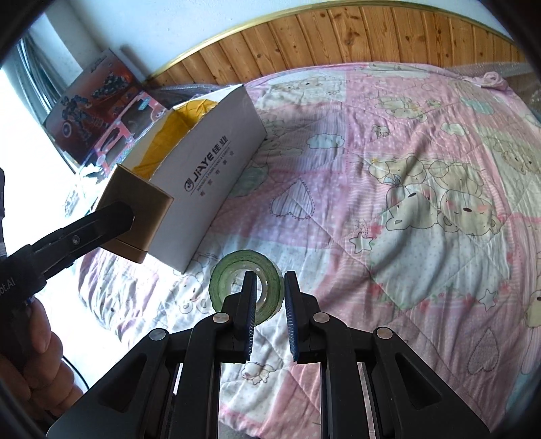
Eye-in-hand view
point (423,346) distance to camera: 12.8 cm
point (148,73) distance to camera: 62.5 cm
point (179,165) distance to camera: 24.4 cm
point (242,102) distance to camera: 30.9 cm
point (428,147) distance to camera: 23.6 cm
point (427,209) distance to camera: 19.5 cm
